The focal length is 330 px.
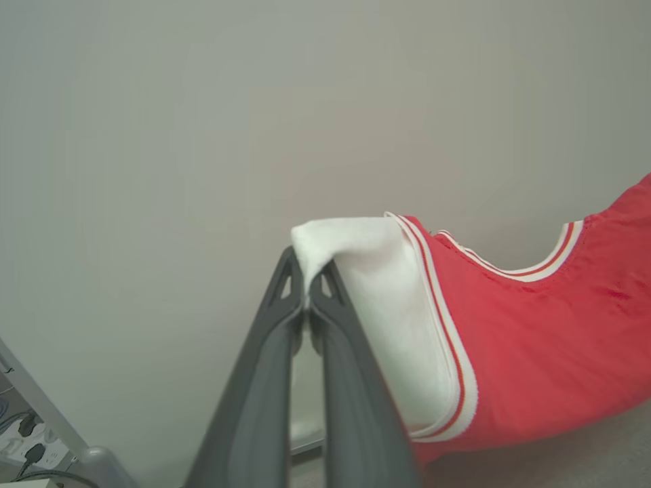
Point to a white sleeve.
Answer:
(394, 325)

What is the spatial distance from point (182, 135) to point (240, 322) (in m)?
0.241

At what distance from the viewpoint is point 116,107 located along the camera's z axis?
0.274m

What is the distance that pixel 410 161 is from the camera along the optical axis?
39.0 cm

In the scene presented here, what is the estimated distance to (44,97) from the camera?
0.833 ft

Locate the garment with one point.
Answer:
[570, 339]

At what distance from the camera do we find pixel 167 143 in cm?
30.1

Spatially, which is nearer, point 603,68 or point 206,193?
point 206,193

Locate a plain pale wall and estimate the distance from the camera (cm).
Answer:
[197,136], 30.7 cm

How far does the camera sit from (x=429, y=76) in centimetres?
35.0

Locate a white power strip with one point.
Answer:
(24, 436)

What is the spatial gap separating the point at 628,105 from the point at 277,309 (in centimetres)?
59.4

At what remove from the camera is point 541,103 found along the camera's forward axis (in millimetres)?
409

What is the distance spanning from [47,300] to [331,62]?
15.65 inches

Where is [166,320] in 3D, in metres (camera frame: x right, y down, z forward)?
(-0.195, 0.094, 0.389)

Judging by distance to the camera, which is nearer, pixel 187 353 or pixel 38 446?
pixel 187 353

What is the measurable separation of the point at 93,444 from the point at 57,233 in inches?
13.56

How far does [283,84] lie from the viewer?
309 mm

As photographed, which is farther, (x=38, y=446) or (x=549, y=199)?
(x=38, y=446)

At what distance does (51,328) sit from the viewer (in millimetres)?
351

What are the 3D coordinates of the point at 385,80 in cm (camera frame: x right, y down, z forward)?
(6.1, -16.8, 33.7)
